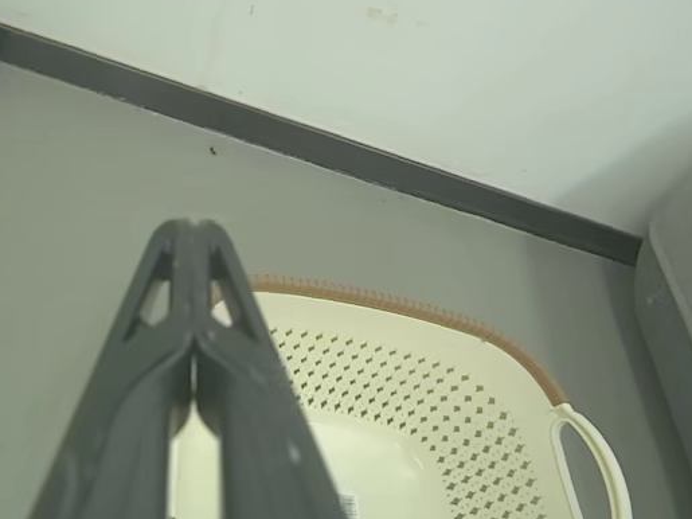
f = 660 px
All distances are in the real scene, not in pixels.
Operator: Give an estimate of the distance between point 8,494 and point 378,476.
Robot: 30.6 centimeters
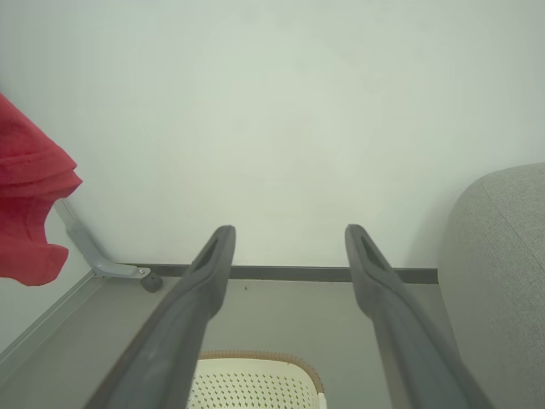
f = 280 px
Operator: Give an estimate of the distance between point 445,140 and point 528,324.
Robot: 33.5 centimeters
